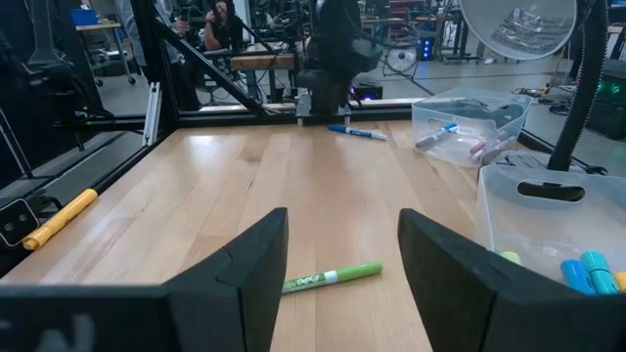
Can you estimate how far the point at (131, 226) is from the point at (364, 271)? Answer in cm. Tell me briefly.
About 30.5 centimeters apart.
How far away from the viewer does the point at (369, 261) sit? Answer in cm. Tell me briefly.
About 33.2 centimeters from the camera.
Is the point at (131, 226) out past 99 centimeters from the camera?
nope
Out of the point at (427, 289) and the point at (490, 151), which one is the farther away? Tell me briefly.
It would be the point at (490, 151).
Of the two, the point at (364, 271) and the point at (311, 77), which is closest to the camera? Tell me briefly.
Closer: the point at (364, 271)
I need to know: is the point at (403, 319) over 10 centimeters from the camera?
yep
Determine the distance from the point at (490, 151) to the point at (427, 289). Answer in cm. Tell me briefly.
About 51.1 centimeters, straight-line.
